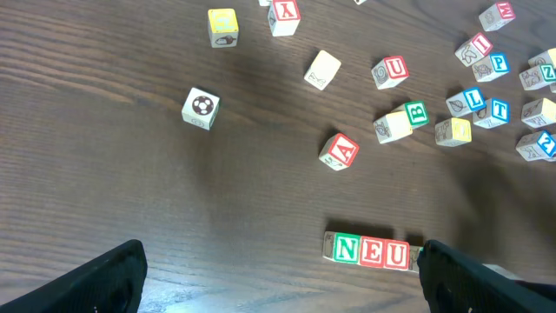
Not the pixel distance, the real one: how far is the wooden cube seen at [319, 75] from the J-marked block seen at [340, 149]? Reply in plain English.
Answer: The wooden cube seen at [319, 75] and the J-marked block seen at [340, 149] are 9.4 centimeters apart.
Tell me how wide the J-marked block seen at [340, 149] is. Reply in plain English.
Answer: To grasp the J-marked block seen at [340, 149], the gripper must open about 3.6 centimeters.
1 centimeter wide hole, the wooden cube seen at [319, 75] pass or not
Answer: no
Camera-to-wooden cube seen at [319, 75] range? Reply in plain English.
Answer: Looking through the camera, the wooden cube seen at [319, 75] is about 33.9 centimeters away.
